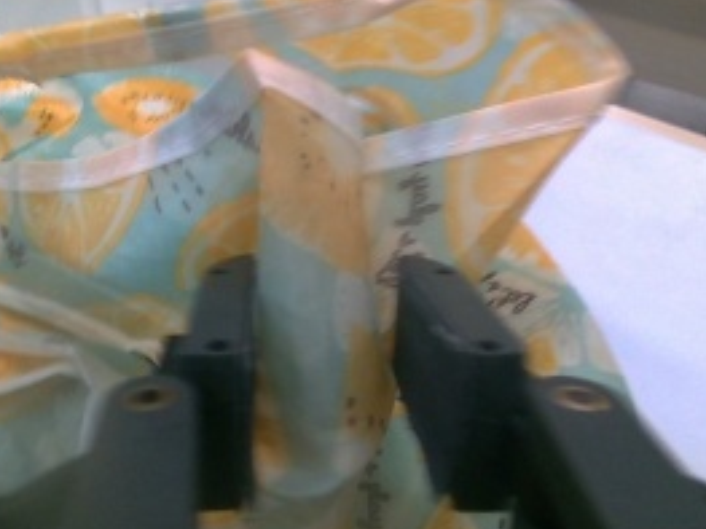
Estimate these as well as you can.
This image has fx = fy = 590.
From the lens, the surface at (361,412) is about 9.8 centimetres away.
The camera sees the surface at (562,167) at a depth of 36.4 centimetres.
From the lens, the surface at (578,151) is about 37.8 centimetres away.
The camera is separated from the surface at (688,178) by 35.8 centimetres.
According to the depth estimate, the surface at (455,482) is 7.9 centimetres from the camera.
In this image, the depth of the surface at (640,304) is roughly 28.1 centimetres.
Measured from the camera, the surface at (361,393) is 9.8 centimetres away.
